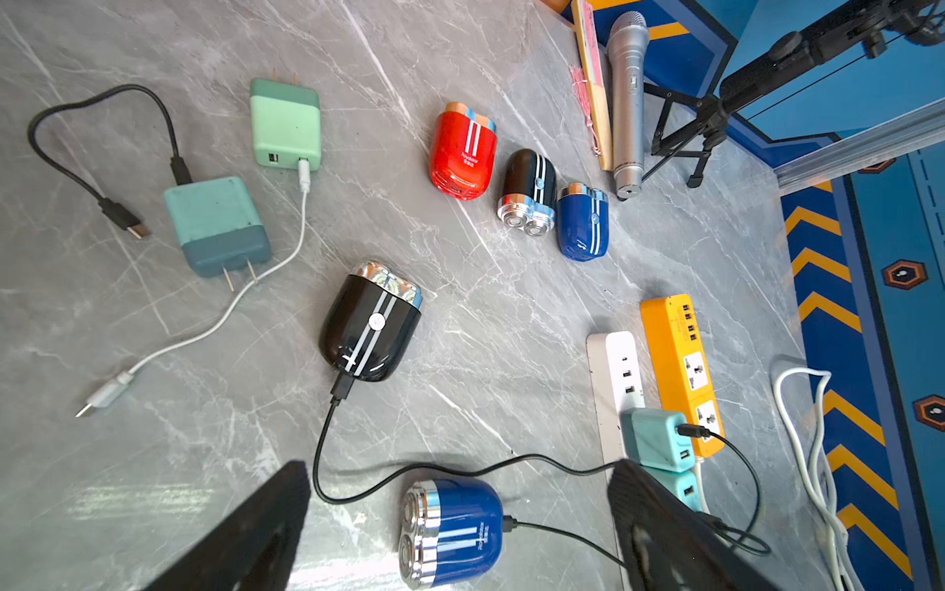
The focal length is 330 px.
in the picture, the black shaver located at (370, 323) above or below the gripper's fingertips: above
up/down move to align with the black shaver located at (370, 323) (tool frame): down by 0.9 inches
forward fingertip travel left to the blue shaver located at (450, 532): 2.3 inches
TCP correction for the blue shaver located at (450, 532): left by 0.3 inches, then down by 5.2 inches
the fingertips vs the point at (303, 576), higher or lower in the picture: higher
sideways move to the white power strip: right by 5.6 inches
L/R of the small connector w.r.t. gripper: left
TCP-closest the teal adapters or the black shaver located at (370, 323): the black shaver
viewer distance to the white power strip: 12.2 inches
